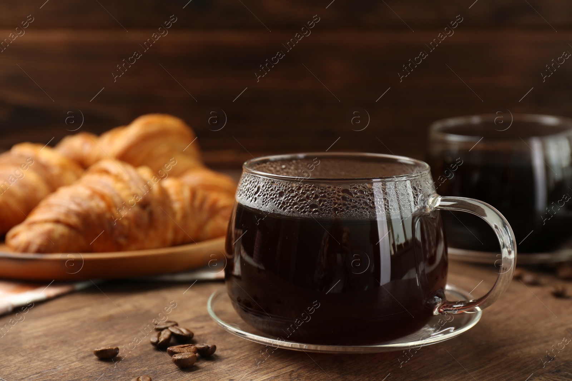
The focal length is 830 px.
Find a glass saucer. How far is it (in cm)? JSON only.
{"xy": [414, 339], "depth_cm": 34.8}
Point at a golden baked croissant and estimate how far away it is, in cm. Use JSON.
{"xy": [121, 212], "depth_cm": 49.0}
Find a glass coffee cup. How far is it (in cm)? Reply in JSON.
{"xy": [346, 248], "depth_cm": 33.6}
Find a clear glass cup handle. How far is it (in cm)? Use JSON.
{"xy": [504, 250], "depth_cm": 34.3}
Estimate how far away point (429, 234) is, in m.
0.35
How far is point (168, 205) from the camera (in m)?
0.51
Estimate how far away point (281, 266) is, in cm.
34.3
